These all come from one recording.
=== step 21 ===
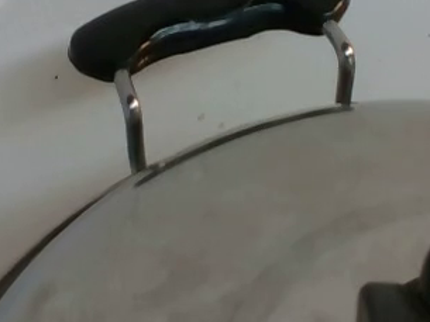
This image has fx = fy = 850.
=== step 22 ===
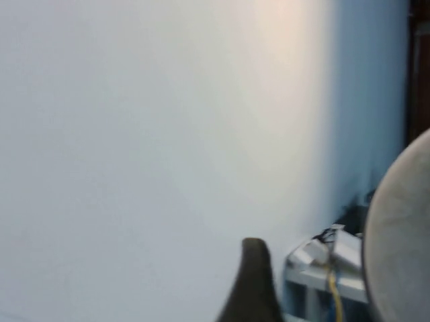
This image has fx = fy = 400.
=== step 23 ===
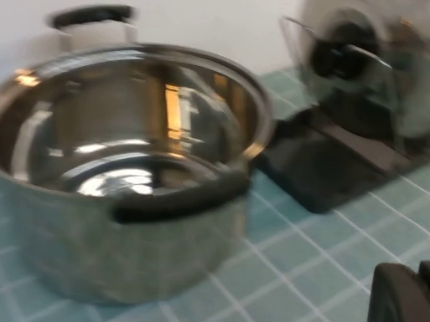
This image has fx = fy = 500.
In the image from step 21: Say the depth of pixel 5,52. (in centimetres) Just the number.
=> 27.7
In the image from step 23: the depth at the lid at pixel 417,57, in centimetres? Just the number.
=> 45.7
